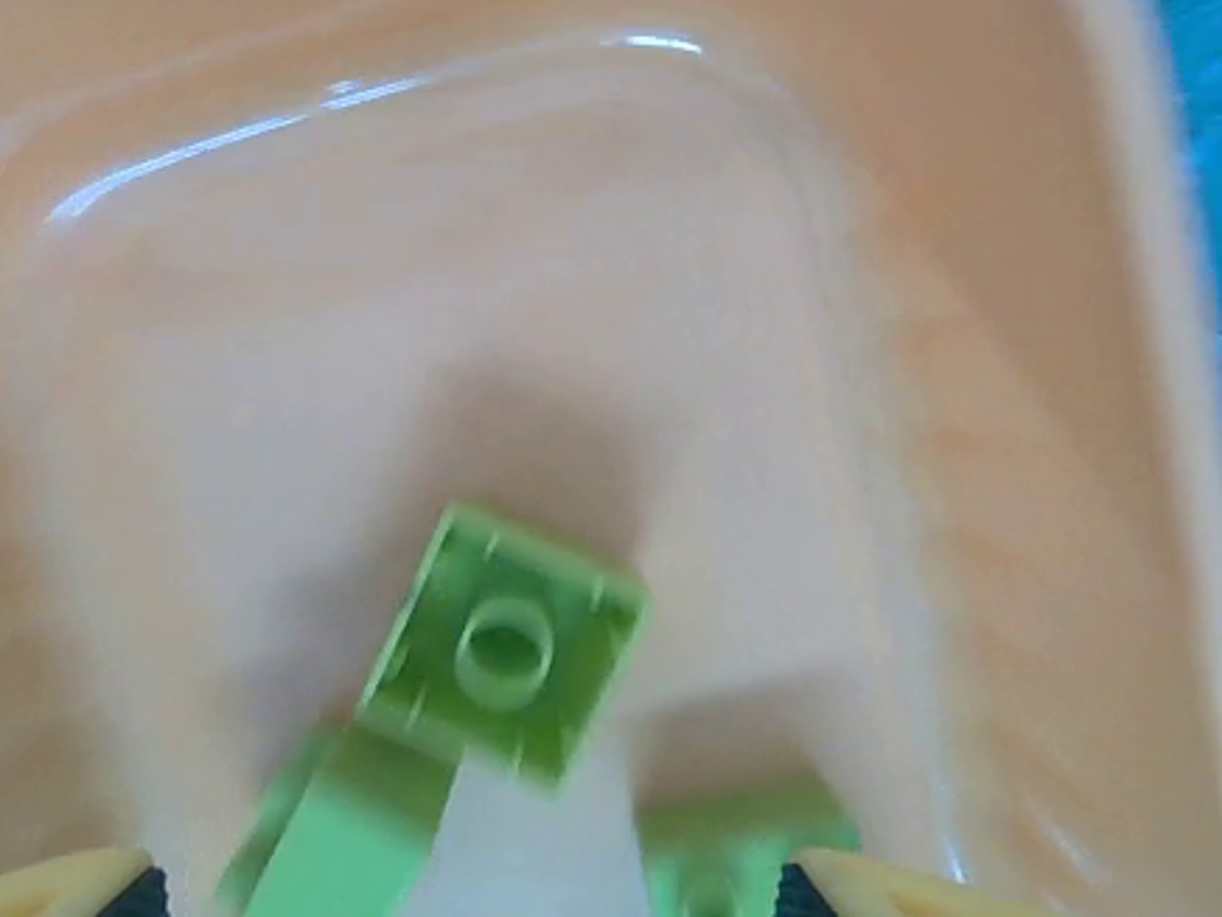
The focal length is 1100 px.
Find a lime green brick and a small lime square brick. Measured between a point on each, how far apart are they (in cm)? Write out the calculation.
Lime green brick: pixel (514, 635), depth ≈ 15.4 cm
Small lime square brick: pixel (326, 867), depth ≈ 15.0 cm
Gap in the image plane ≈ 4.1 cm
Depth gap = 15.4 − 15.0 = 0.4 cm
Straight-line distance = √(gap in the image plane² + depth gap²) = √(4.1² + 0.4²) = 4.1 cm
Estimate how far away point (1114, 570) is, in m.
0.120
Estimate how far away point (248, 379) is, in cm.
17.2
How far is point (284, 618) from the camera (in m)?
0.178
